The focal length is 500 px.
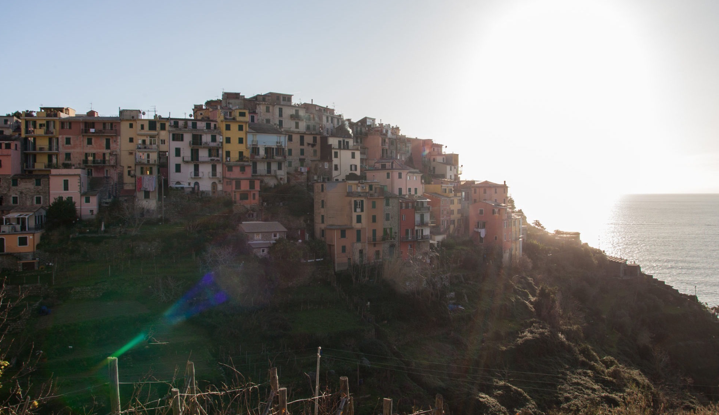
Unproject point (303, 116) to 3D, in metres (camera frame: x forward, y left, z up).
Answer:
(55.44, 6.26, 10.14)

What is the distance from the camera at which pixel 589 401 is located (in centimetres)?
2759

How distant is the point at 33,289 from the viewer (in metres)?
27.0

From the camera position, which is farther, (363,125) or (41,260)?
(363,125)

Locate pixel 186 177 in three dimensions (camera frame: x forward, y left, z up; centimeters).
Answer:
(4214, 1467, 256)

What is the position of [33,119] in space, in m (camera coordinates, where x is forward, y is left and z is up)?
(40.74, 26.87, 7.23)

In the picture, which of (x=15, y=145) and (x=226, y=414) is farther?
(x=15, y=145)

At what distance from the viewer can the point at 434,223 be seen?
44067 mm

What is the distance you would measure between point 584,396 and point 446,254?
16542 mm

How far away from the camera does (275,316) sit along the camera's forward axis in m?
29.0

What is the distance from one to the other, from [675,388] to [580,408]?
35.3 feet

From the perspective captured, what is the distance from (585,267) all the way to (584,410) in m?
27.6

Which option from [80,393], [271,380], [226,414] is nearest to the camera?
[271,380]

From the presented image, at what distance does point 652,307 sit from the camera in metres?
45.5

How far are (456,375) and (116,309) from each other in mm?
18956

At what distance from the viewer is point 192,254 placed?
33.1 meters

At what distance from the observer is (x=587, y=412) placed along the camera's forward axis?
2643cm

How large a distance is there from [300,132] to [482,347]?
2982 centimetres

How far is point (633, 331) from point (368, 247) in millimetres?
22950

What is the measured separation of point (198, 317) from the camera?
27926 mm

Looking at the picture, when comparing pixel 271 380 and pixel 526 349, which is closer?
pixel 271 380

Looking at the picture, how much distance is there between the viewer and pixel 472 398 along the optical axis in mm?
25529

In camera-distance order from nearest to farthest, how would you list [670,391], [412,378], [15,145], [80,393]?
1. [80,393]
2. [412,378]
3. [670,391]
4. [15,145]
